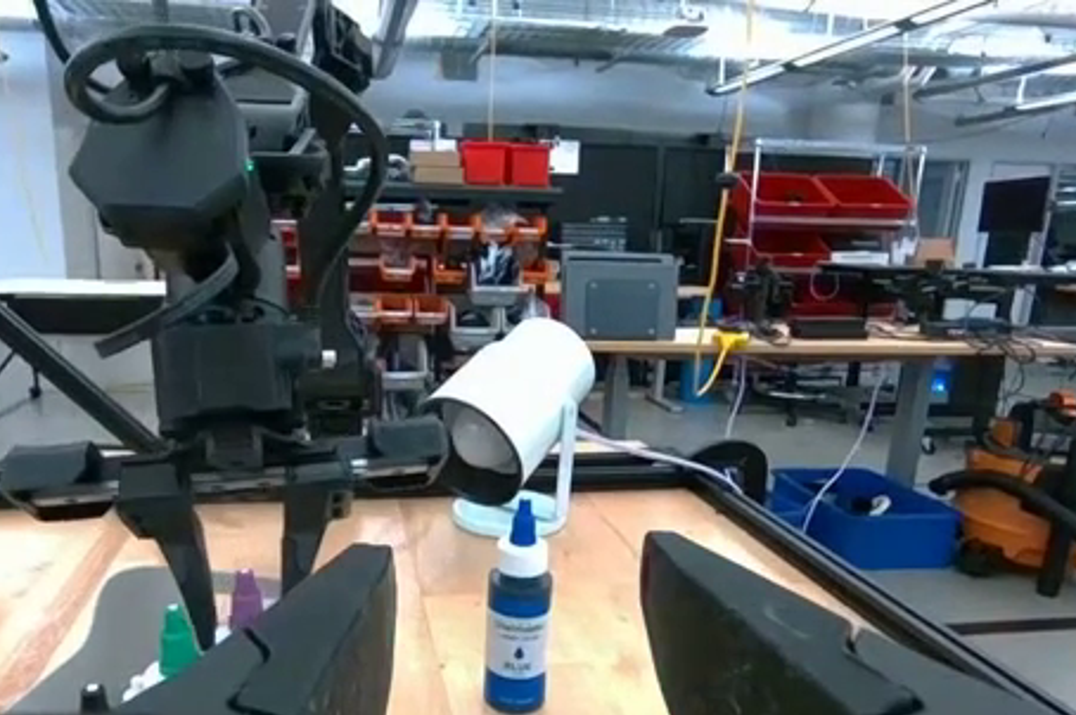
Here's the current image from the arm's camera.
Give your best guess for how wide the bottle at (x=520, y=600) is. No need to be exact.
Approximately 30 millimeters
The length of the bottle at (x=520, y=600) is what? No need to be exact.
Approximately 113 millimeters
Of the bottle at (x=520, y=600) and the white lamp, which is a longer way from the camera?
The white lamp
